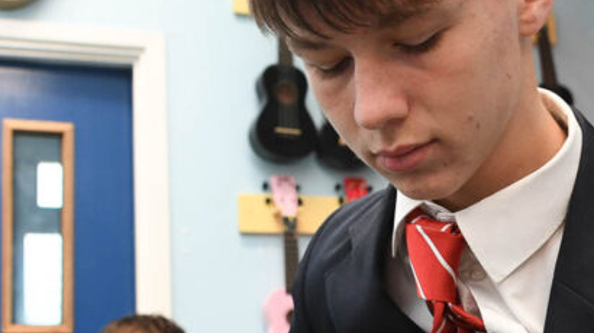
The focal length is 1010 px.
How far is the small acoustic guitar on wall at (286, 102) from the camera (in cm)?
271.7
